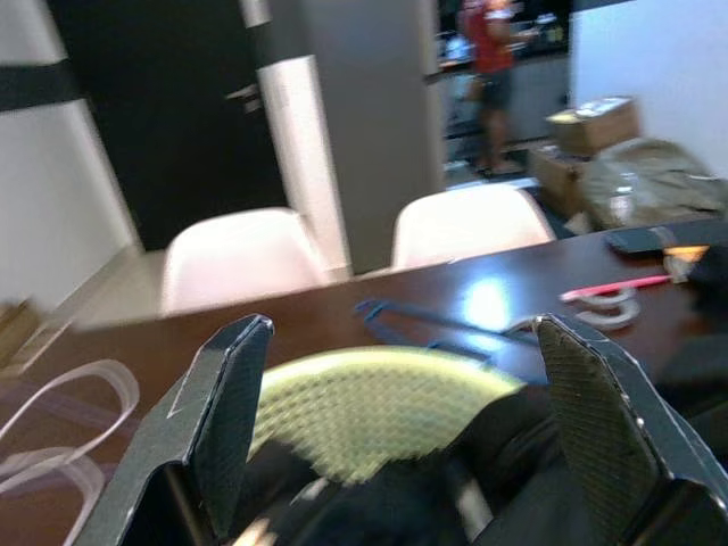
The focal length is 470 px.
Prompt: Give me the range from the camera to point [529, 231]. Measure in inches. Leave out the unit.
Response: 34.7

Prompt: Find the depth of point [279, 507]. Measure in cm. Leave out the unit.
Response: 33.7

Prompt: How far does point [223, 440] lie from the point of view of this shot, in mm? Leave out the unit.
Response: 76

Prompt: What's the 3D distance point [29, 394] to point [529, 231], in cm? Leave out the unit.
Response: 85.1

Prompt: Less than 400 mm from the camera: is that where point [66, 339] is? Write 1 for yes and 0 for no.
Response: 0

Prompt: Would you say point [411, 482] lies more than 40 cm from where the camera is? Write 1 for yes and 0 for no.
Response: 0

